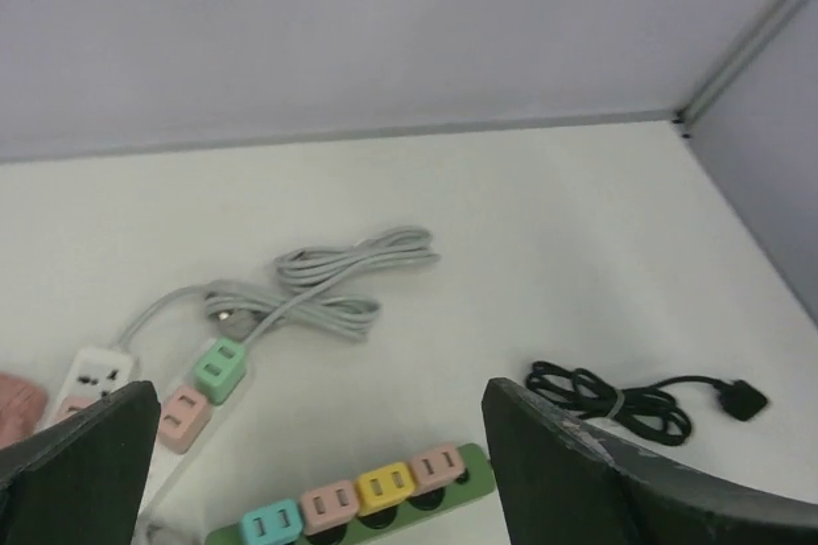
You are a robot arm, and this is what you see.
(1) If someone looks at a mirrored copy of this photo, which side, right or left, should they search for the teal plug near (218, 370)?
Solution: right
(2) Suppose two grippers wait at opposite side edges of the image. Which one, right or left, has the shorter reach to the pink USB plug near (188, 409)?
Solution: left
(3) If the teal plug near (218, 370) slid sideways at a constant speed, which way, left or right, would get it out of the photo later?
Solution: right
